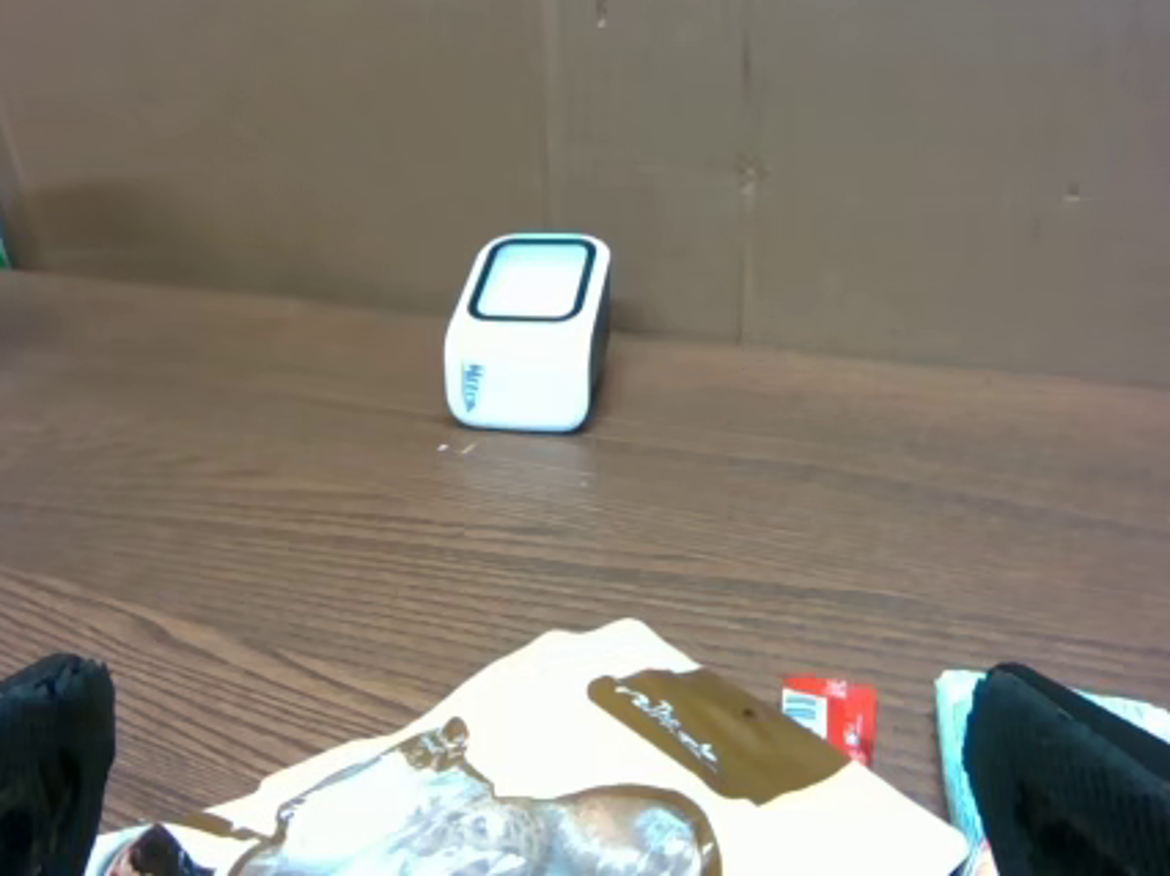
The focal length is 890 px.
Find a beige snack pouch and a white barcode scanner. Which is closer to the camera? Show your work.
Beige snack pouch: pixel (619, 753), depth: about 28.5 cm
White barcode scanner: pixel (531, 330), depth: about 53.1 cm
Comparison: 28.5 < 53.1
Closer to the camera: beige snack pouch
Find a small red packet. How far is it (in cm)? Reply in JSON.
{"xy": [833, 709], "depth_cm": 32.4}
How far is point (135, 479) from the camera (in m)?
0.526
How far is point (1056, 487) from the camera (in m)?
0.454
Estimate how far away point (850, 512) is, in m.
0.446
